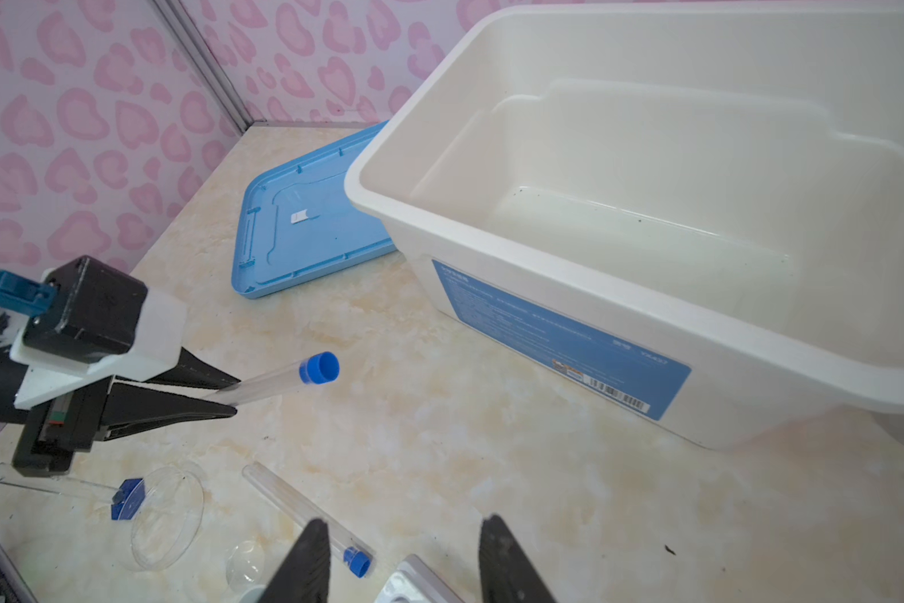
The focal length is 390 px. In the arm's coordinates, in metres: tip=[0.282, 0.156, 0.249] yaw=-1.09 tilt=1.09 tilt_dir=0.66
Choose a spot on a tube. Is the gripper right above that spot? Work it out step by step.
Tube: at (352, 551)
Going straight down, the gripper lands at: (502, 577)
Offset right in the image ≈ -0.117 m
Offset up in the image ≈ 0.019 m
Image right, in the arm's axes = (cos(yaw), sin(yaw)) = (cos(-1.09), sin(-1.09)) = (0.462, -0.887)
Image up, in the arm's axes = (-sin(yaw), cos(yaw)) = (0.887, 0.462)
Move = offset right · image right + offset up · image up = -0.117 · (0.462, -0.887) + 0.019 · (0.887, 0.462) = (-0.037, 0.113) m
New position = tip + move = (0.282, 0.156) + (-0.037, 0.113) = (0.245, 0.269) m
Length of the move = √((-0.037)² + 0.113²) = 0.119 m
Lined up (within 0.02 m)? 0.119 ≥ 0.02, so no
